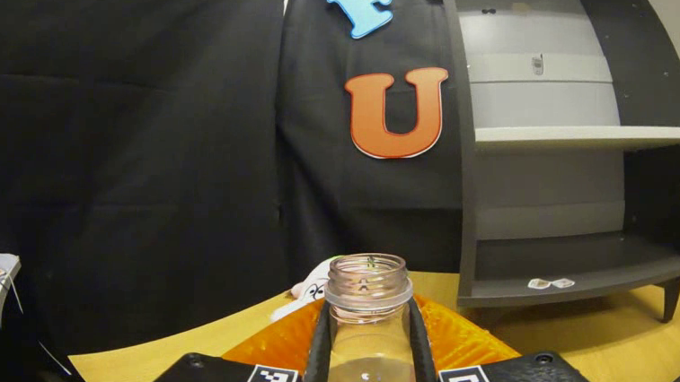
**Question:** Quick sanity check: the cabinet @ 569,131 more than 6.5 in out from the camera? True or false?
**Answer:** True

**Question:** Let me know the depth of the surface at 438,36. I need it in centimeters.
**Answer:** 64.8 cm

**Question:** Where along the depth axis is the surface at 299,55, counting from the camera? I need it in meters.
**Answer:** 0.827 m

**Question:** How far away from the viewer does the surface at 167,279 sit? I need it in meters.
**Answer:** 0.652 m

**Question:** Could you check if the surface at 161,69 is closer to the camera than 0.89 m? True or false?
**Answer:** True

